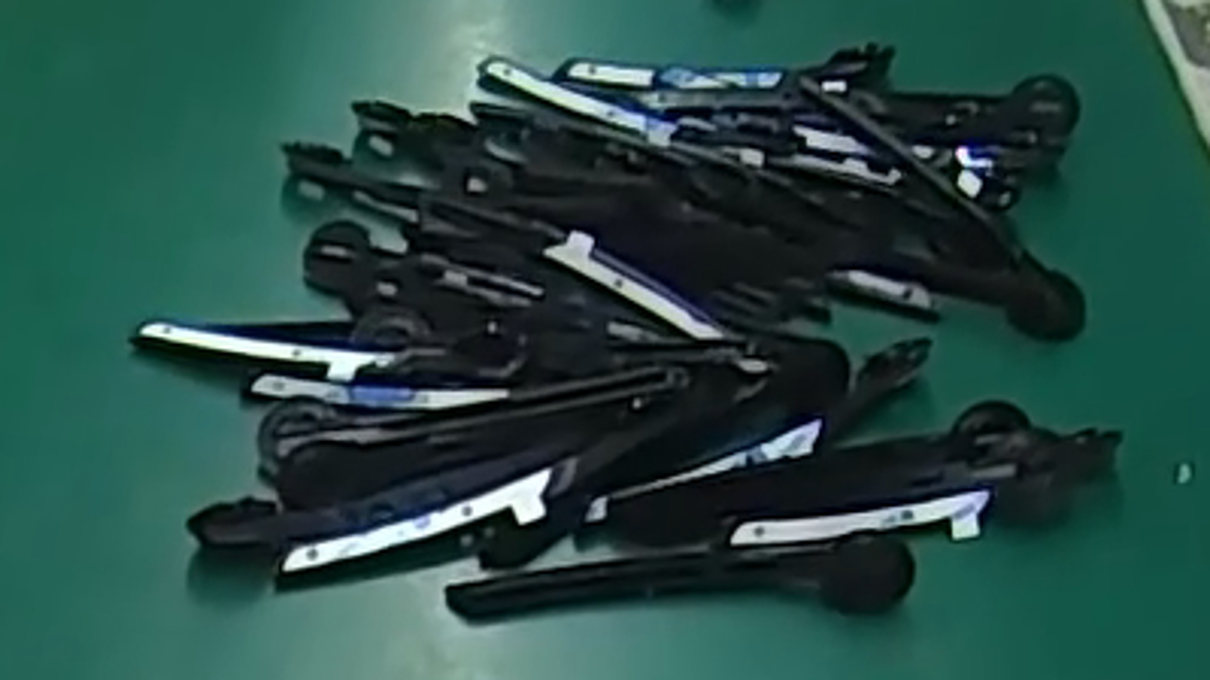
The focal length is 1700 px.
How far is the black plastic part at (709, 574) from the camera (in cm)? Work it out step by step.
Edge pixels: (451, 584), (915, 574)
Actual size ≈ 7.6 cm
Size in pixels = √((915 - 451)² + (584 - 574)²) = 464 px
Depth = focal length × actual size / size in pixels = 1700 × 7.6 / 464 = 27.8 cm
